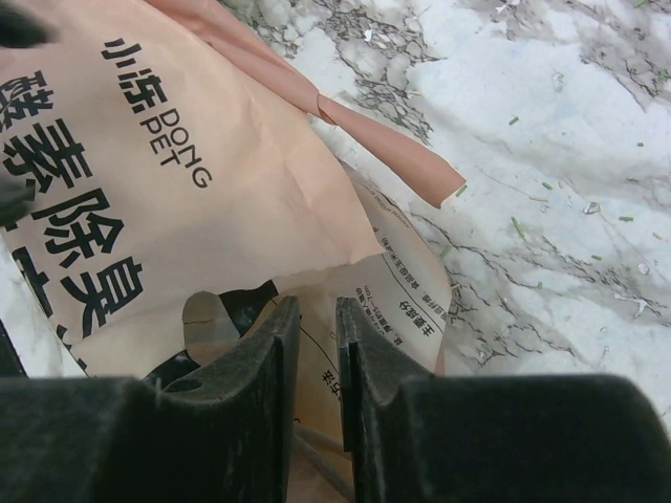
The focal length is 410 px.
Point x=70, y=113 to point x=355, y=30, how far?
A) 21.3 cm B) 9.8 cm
A) 21.3 cm
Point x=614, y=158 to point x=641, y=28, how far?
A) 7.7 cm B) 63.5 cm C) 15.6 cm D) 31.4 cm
A) 7.7 cm
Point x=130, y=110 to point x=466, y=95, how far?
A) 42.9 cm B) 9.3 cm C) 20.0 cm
C) 20.0 cm
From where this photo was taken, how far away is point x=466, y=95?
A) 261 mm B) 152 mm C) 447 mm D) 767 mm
A) 261 mm
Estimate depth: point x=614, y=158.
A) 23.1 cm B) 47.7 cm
A) 23.1 cm
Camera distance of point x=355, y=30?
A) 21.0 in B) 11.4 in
B) 11.4 in
